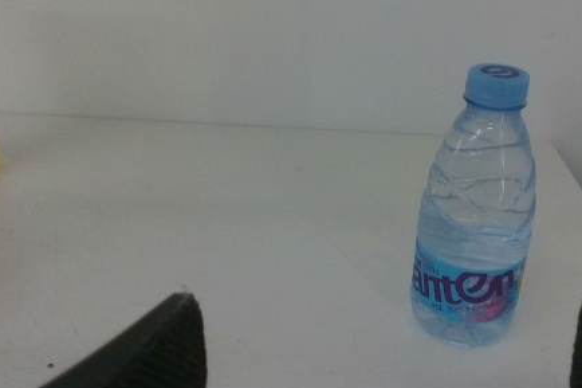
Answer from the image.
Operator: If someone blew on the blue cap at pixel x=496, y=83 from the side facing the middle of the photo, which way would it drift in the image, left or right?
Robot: right
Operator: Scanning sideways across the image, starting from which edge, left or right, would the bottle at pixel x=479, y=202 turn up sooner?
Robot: right
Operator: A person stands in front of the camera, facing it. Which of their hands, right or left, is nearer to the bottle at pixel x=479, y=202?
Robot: left
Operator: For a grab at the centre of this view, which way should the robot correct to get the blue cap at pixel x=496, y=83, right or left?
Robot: right
